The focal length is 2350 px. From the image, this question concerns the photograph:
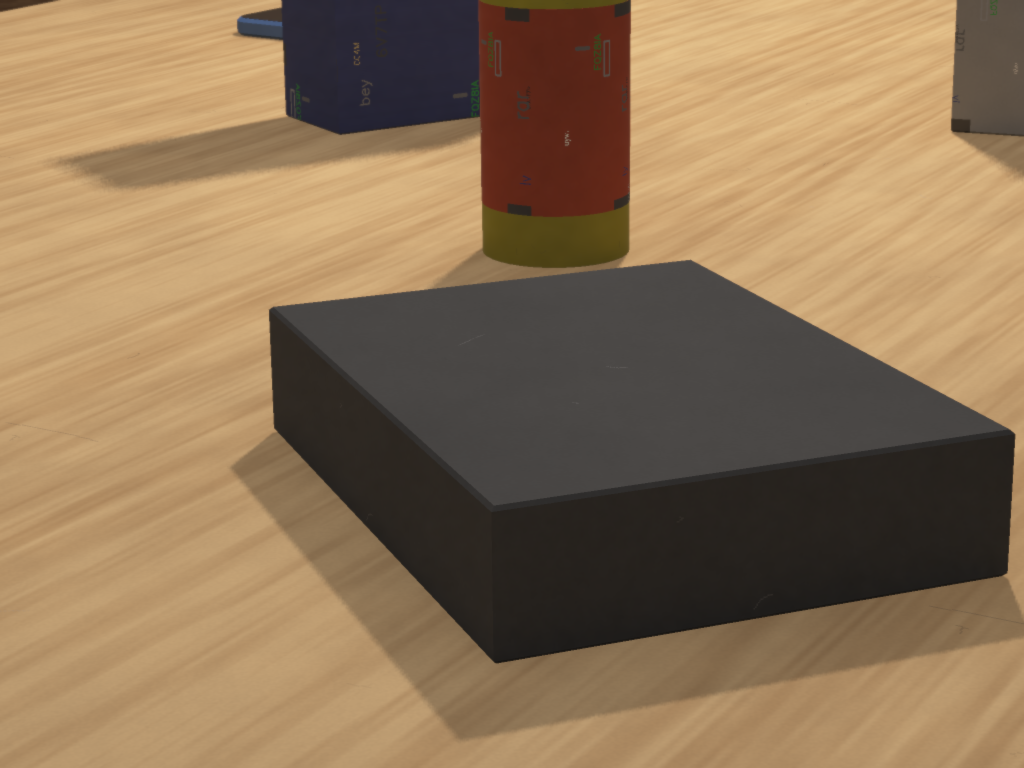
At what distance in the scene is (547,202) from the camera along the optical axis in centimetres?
66.6

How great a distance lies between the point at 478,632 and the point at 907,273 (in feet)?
0.924

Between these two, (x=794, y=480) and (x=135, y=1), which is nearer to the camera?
(x=794, y=480)

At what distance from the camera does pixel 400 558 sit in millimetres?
456

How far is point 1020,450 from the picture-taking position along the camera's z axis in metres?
0.518

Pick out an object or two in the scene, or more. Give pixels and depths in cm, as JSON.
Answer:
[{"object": "box", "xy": [633, 454], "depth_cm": 42.8}]

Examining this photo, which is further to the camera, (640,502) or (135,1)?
(135,1)

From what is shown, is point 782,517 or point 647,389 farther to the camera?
point 647,389

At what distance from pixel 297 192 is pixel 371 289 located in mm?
125

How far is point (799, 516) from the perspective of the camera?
427 mm

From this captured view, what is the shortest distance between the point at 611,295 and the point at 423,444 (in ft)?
0.356

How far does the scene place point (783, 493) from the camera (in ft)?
1.392

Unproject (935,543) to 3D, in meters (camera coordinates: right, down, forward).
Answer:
(0.079, 0.030, 0.440)

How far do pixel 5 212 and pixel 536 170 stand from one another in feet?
0.610

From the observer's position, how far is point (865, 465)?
1.408 ft

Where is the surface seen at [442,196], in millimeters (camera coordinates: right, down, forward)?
(-22, -61, 760)

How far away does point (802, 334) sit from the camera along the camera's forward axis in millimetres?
501

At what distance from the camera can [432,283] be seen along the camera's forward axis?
657mm
